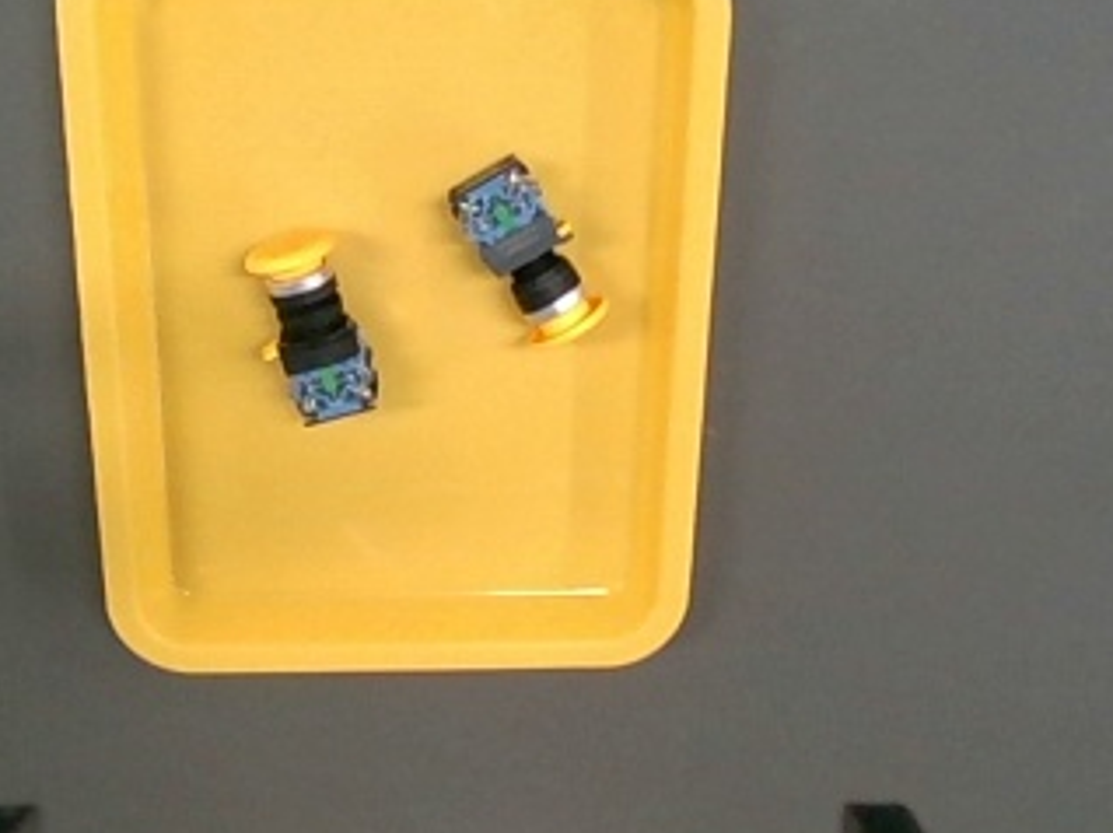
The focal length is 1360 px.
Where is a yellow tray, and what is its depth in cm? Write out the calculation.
Position in the image: (267, 71)
Opposite edges: (82, 292), (708, 292)
Span in pixels = 708 - 82 = 626 px
Real span ≈ 26.4 cm
Depth = focal length × real span / span in pixels = 1360 × 26.4 / 626 = 57.4 cm
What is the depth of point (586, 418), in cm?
62.8
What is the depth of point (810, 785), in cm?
70.2
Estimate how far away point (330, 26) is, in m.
0.561
